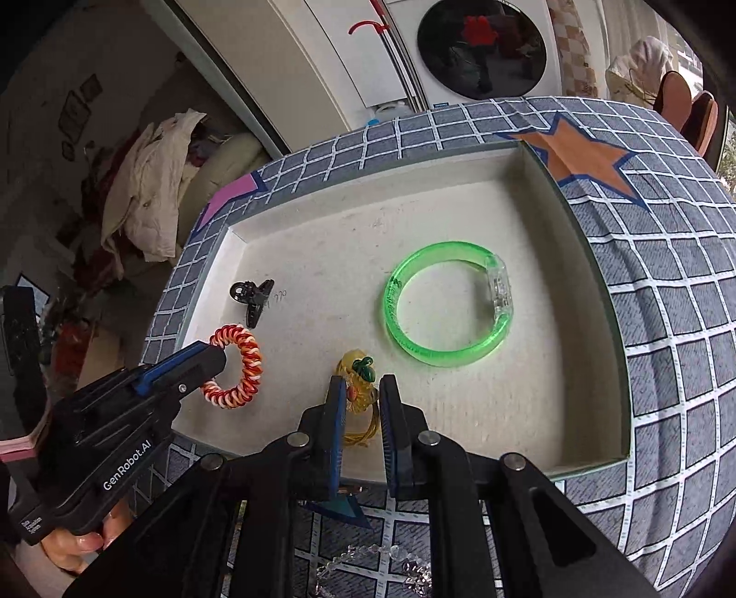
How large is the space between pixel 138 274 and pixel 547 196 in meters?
1.48

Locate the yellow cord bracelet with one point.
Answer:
(361, 368)

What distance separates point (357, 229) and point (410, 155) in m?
0.11

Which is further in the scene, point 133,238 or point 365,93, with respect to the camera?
point 365,93

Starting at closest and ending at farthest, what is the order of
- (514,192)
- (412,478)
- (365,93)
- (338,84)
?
(412,478) → (514,192) → (338,84) → (365,93)

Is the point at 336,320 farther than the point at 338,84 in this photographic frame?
No

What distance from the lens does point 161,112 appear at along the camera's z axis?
846mm

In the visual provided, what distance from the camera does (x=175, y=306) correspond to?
0.31 m

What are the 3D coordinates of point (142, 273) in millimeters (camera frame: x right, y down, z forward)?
(-1022, -192, 1029)

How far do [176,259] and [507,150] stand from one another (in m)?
1.10

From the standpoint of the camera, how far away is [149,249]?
0.82 m

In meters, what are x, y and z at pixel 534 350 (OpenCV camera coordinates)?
(0.090, 0.019, 0.126)

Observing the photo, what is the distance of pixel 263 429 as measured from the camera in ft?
0.56

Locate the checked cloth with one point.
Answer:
[667, 322]

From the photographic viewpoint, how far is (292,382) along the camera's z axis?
0.580ft

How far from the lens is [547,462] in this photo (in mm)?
99

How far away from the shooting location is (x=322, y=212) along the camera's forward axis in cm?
24.1

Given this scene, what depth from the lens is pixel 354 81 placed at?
88.1cm

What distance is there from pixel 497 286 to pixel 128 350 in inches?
85.14
